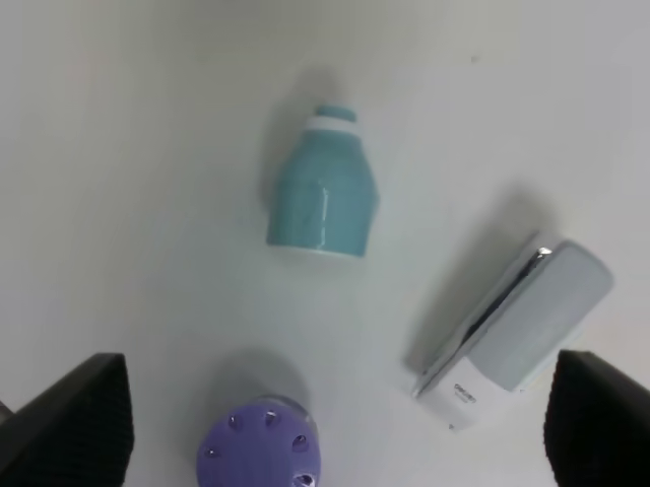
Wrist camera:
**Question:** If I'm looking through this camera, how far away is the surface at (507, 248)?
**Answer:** Approximately 41.5 centimetres

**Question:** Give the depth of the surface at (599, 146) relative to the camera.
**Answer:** Approximately 41.3 centimetres

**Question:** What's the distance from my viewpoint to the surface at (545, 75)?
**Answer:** Approximately 41.6 centimetres

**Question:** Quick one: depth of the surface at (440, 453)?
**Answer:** Approximately 41.5 centimetres

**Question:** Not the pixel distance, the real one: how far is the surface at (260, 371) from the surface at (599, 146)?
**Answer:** Approximately 27.2 centimetres

